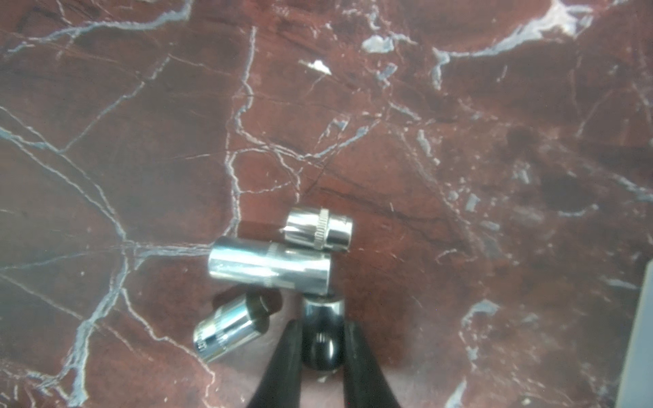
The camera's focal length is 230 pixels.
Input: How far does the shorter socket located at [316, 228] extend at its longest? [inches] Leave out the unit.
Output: 1.0
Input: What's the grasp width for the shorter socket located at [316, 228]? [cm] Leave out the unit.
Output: 1.5
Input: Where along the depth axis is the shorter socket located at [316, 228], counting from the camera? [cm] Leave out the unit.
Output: 8.9
